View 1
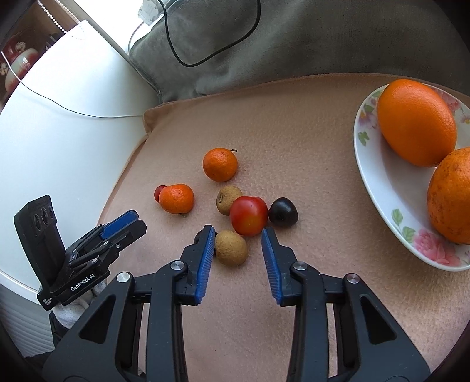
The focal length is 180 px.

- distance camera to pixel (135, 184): 31.1cm
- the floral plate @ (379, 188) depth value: 9.2cm
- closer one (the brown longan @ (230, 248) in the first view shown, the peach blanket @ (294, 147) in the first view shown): the brown longan
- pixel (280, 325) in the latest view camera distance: 9.7cm
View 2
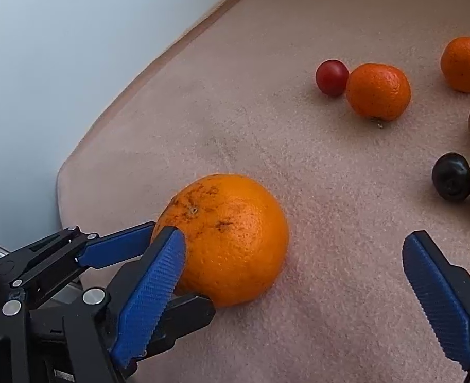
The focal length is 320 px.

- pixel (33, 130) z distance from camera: 30.3cm
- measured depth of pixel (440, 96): 16.6cm
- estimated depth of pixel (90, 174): 30.3cm
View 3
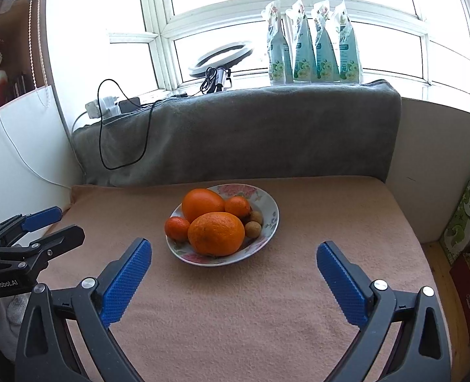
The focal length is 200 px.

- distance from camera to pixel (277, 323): 18.3cm
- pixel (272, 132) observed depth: 34.0cm
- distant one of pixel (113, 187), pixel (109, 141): pixel (113, 187)
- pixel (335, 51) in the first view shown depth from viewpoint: 13.9cm
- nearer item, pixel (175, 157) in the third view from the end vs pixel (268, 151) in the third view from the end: pixel (268, 151) in the third view from the end
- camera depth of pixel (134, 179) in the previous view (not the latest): 26.1cm
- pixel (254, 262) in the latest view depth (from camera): 26.4cm
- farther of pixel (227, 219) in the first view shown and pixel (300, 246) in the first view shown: pixel (227, 219) in the first view shown
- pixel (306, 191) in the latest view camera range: 35.7cm
